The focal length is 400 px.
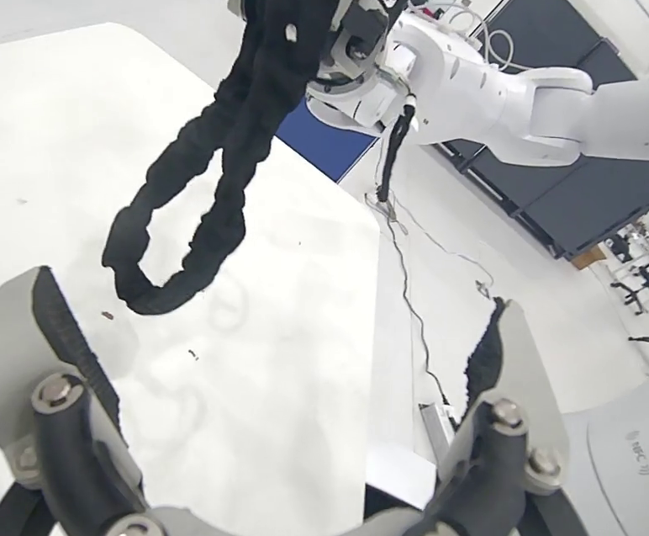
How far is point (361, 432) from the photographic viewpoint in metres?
0.430

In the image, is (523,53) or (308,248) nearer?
(308,248)

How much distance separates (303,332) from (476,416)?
0.390 metres

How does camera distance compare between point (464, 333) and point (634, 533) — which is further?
point (464, 333)

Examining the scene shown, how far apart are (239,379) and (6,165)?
301 millimetres

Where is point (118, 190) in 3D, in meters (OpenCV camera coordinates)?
(-0.226, -0.085, 0.420)

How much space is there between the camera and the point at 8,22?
1381 mm

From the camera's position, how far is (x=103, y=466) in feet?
0.214

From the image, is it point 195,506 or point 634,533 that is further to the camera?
point 634,533

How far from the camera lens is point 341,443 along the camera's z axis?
402 mm

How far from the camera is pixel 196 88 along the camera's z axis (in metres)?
0.683

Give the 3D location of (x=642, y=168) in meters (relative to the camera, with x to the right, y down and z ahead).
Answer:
(2.938, -0.916, 3.881)

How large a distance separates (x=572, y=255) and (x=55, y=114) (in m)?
5.145

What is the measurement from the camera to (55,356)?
0.075 metres

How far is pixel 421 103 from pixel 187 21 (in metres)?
2.664

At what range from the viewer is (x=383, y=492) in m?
0.726

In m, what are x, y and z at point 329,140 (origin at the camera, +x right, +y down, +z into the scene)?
(0.014, -0.362, 1.163)

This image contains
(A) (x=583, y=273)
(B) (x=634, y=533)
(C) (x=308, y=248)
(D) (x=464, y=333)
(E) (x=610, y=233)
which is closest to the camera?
(B) (x=634, y=533)

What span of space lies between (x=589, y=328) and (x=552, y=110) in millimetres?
4106

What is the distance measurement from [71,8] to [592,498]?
7.827ft

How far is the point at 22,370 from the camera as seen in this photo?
0.071 m

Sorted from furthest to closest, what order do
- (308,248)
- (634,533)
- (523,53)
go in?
(523,53) → (308,248) → (634,533)

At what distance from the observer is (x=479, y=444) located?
0.080 metres
